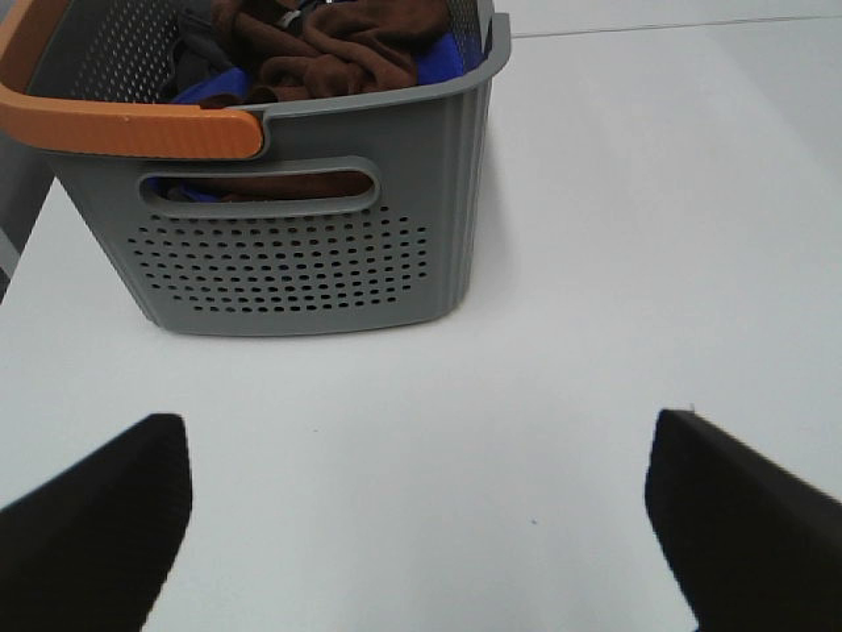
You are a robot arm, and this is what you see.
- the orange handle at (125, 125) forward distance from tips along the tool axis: 0.204 m
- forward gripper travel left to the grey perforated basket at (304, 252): 0.255 m
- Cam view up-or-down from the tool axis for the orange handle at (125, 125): up
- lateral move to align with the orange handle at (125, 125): 0.130 m left
